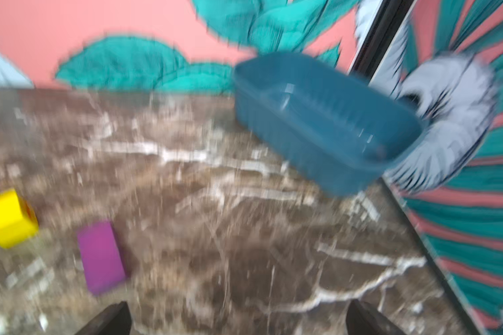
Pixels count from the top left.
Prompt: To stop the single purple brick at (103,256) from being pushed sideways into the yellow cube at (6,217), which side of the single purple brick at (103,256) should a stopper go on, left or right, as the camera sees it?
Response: Left.

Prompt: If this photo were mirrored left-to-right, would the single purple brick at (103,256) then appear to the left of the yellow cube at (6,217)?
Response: Yes.

